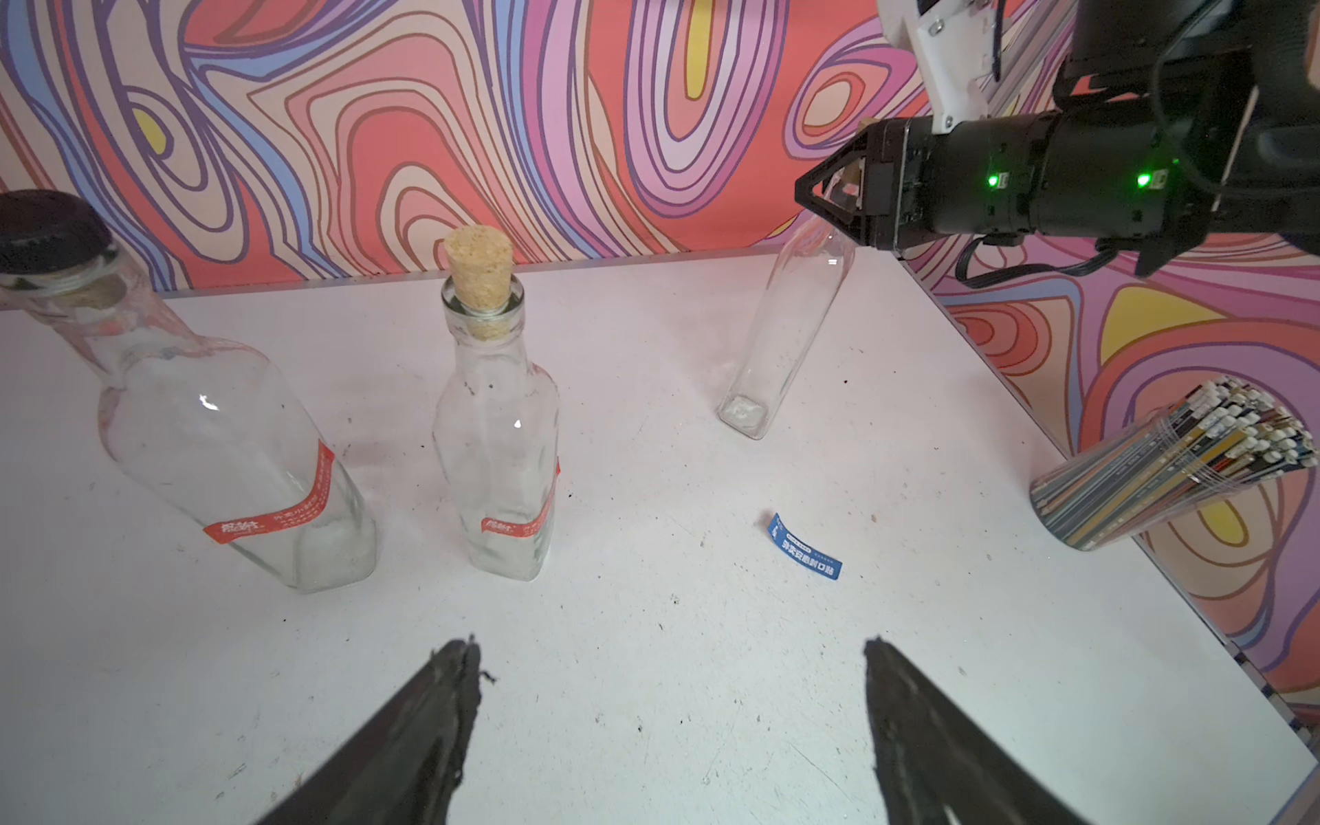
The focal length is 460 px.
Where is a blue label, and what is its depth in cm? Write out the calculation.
Location: (805, 557)
Endpoints: (769, 524), (838, 577)
Size in the image = sqrt((838 - 769)^2 + (577 - 524)^2) = 87 px
Physical size: about 7.5 cm
Depth = focal length * physical size / size in the image = 460 * 7.5 / 87 = 39.7 cm
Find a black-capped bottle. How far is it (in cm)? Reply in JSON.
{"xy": [214, 443], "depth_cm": 19.8}
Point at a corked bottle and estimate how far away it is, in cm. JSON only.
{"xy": [496, 443], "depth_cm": 22.1}
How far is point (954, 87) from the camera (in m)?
0.267
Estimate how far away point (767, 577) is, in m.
0.413
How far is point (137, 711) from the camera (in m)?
0.281
